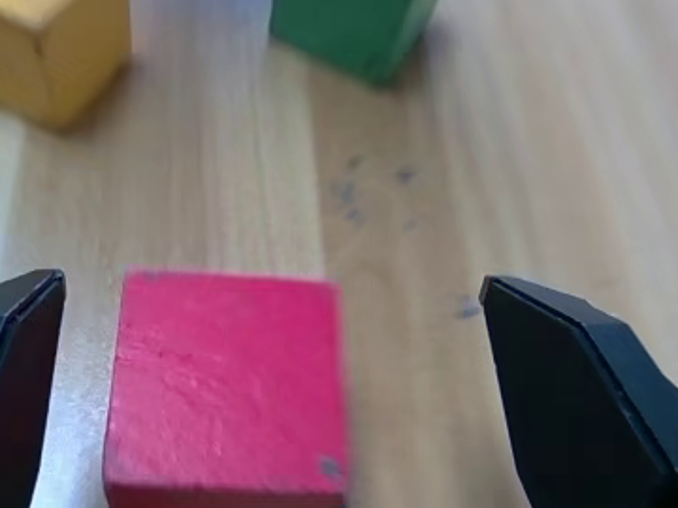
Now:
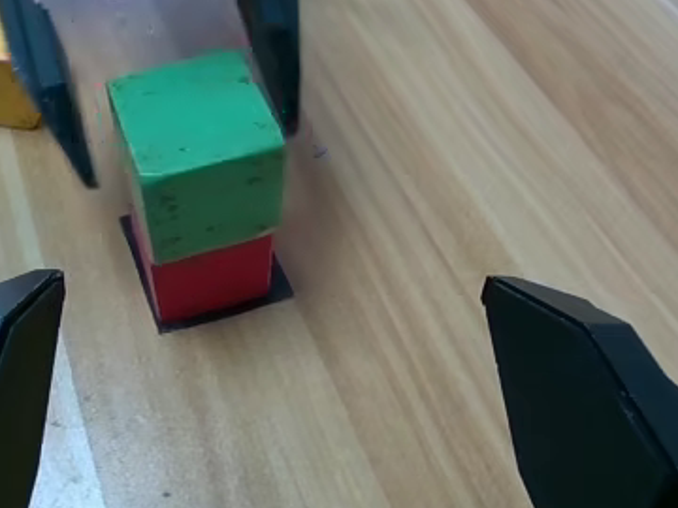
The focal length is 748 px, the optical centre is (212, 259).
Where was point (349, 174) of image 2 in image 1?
hidden
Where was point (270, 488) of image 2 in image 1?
out of view
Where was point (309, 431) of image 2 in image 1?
out of view
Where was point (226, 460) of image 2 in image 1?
out of view
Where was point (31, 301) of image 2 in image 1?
on the gripper
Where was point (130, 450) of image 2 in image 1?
out of view
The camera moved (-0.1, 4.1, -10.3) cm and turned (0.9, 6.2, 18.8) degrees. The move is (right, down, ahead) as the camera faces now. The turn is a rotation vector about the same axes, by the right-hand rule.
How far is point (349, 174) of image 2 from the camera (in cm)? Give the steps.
Match in image 1: hidden, so can't triangulate
Estimated depth ≈ 29.2 cm
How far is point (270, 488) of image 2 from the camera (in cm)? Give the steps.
Match in image 1: out of view, so can't triangulate
Estimated depth ≈ 22.5 cm
